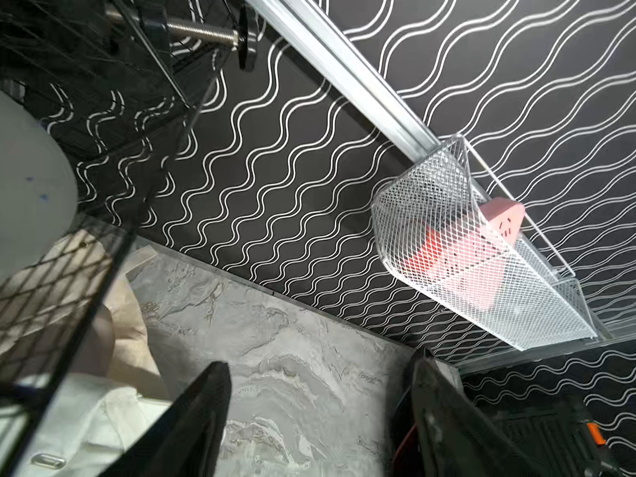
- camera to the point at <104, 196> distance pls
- 15.7 inches.
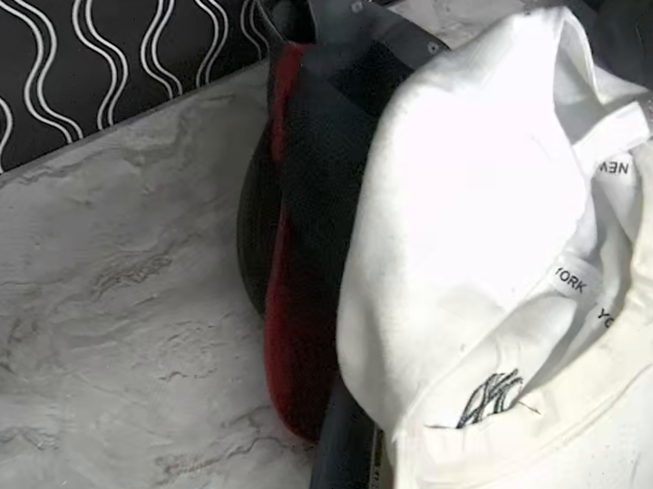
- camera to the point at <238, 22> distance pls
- 18.1 inches.
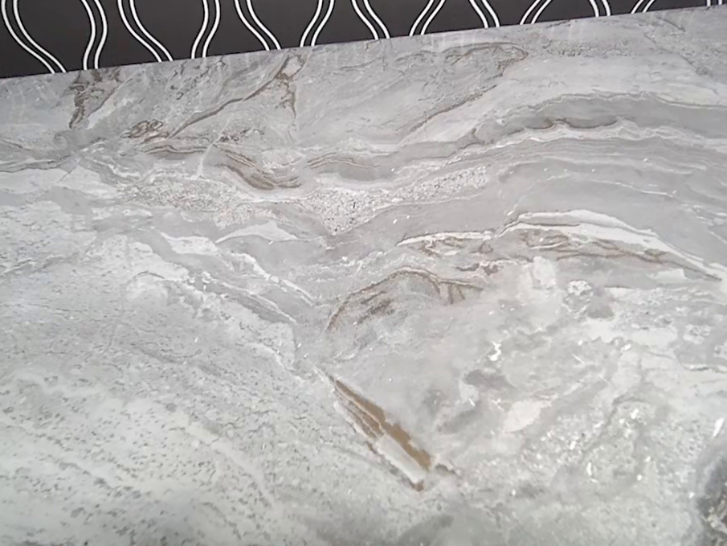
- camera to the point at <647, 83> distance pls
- 13.0 inches.
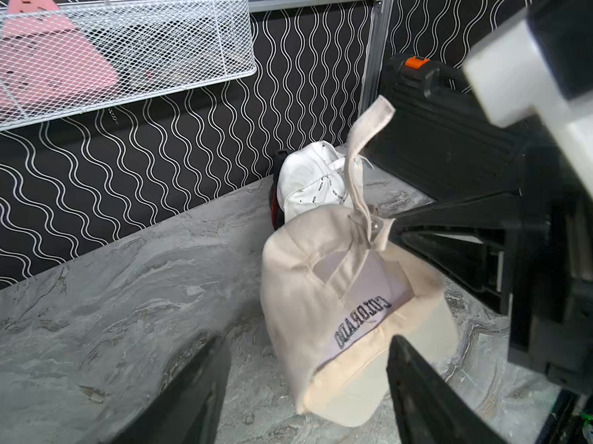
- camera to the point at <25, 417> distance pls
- 15.0 inches.
